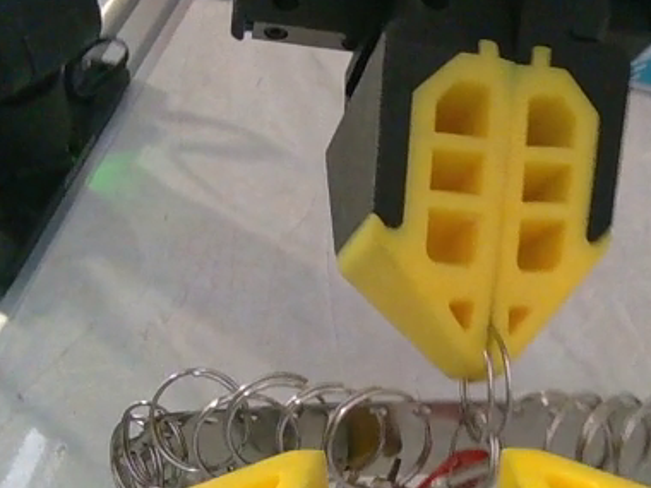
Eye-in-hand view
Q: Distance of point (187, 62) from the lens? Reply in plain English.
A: In camera coordinates, point (187, 62) has a depth of 54.2cm.
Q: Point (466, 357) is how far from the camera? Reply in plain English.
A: From the lens, point (466, 357) is about 12.8cm away.
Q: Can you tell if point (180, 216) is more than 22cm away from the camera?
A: Yes
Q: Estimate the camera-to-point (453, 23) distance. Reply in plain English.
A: Seen from the camera, point (453, 23) lies at a depth of 12.2cm.
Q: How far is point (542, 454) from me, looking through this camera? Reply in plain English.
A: The depth of point (542, 454) is 8.5cm.
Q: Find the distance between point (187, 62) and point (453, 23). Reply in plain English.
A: The distance from point (187, 62) to point (453, 23) is 45.1cm.
